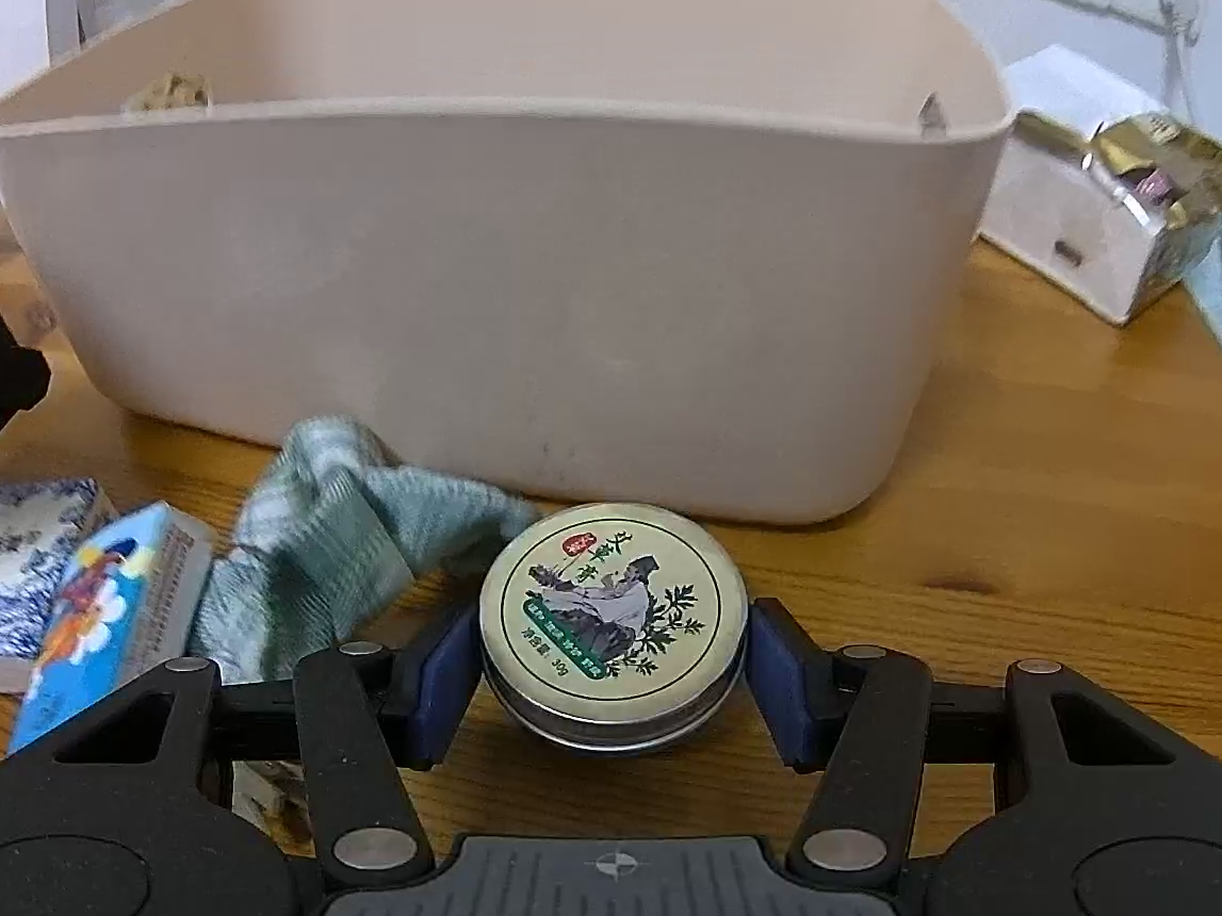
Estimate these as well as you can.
Q1. Would you need to add to the green checked cloth @ [335, 528]'s x-coordinate to reach the centre's x?
a: yes
b: no
A1. a

Q2. With 12 o'clock as straight ahead, which is closer to the direction of the foil-topped package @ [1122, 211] for a viewer in front of the camera looking back at it: 9 o'clock or 3 o'clock?
a: 9 o'clock
b: 3 o'clock
A2. a

